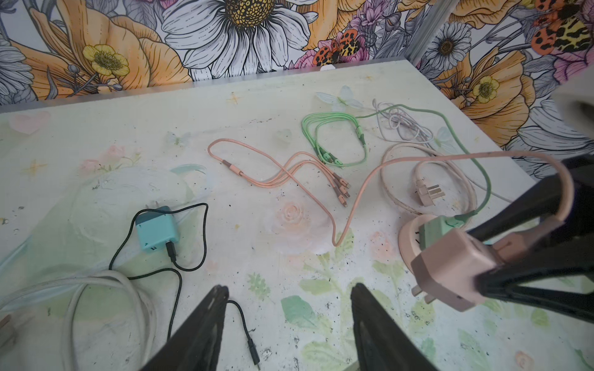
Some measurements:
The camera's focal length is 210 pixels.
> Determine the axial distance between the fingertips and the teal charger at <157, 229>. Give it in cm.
About 15.2 centimetres.
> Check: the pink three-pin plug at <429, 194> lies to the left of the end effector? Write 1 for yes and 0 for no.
0
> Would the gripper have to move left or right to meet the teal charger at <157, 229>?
Left.
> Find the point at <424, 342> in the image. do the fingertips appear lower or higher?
Higher.
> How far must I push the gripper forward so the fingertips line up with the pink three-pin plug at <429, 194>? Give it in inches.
About 10.0 inches.
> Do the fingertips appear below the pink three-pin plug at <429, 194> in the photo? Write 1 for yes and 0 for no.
1.
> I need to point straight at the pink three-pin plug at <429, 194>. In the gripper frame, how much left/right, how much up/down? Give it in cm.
Right: 25.3 centimetres and down: 10.1 centimetres.
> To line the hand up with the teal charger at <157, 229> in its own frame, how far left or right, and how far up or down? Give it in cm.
Left: 16.7 centimetres and down: 8.7 centimetres.
